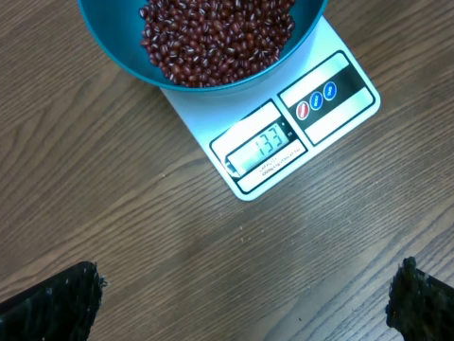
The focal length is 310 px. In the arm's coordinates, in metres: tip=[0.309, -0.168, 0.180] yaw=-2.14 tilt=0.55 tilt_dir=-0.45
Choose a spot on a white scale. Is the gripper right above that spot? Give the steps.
White scale: pixel (263, 128)
Where the gripper would land: (264, 226)
Error right in the picture ≈ -0.001 m
Error up in the picture ≈ 0.086 m
Picture right, in the arm's axes = (cos(yaw), sin(yaw)) = (cos(-2.14), sin(-2.14)) = (-0.539, -0.842)
Picture up, in the arm's axes = (-sin(yaw), cos(yaw)) = (0.842, -0.539)
Move = error right * picture right + error up * picture up = -0.001 * (-0.539, -0.842) + 0.086 * (0.842, -0.539) = (0.073, -0.046) m
Goal = tip + move = (0.309, -0.168) + (0.073, -0.046) = (0.382, -0.214) m
Length of the move = sqrt(0.073^2 + (-0.046)^2) = 0.086 m
Lined up (within 0.02 m)? 0.086 >= 0.02, so no
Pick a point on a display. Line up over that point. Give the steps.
Display: pixel (261, 147)
Where the gripper would land: (264, 226)
Error right in the picture ≈ -0.003 m
Error up in the picture ≈ 0.069 m
Picture right, in the arm's axes = (cos(yaw), sin(yaw)) = (cos(-2.14), sin(-2.14)) = (-0.539, -0.842)
Picture up, in the arm's axes = (-sin(yaw), cos(yaw)) = (0.842, -0.539)
Move = error right * picture right + error up * picture up = -0.003 * (-0.539, -0.842) + 0.069 * (0.842, -0.539) = (0.060, -0.035) m
Goal = tip + move = (0.309, -0.168) + (0.060, -0.035) = (0.369, -0.203) m
Length of the move = sqrt(0.060^2 + (-0.035)^2) = 0.069 m
Already lined up (within 0.02 m)? 0.069 >= 0.02, so no
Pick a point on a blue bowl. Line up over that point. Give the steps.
Blue bowl: pixel (113, 22)
Where the gripper would land: (264, 226)
Error right in the picture ≈ -0.110 m
Error up in the picture ≈ 0.153 m
Picture right, in the arm's axes = (cos(yaw), sin(yaw)) = (cos(-2.14), sin(-2.14)) = (-0.539, -0.842)
Picture up, in the arm's axes = (-sin(yaw), cos(yaw)) = (0.842, -0.539)
Move = error right * picture right + error up * picture up = -0.110 * (-0.539, -0.842) + 0.153 * (0.842, -0.539) = (0.188, 0.010) m
Goal = tip + move = (0.309, -0.168) + (0.188, 0.010) = (0.497, -0.158) m
Length of the move = sqrt(0.188^2 + 0.010^2) = 0.188 m
Already lined up (within 0.02 m)? 0.188 >= 0.02, so no
